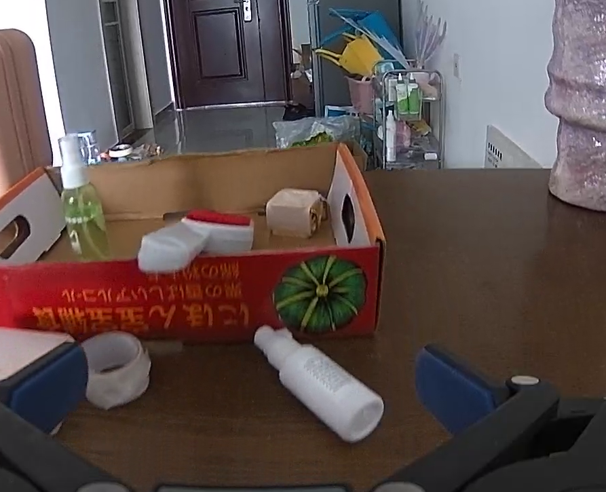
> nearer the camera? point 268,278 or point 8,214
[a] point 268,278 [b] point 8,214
a
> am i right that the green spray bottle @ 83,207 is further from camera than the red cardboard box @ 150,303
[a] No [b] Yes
b
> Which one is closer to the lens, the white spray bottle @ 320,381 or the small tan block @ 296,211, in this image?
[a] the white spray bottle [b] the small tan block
a
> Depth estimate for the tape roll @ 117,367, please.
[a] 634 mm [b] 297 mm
b
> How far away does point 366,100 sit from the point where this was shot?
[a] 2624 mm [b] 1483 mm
a
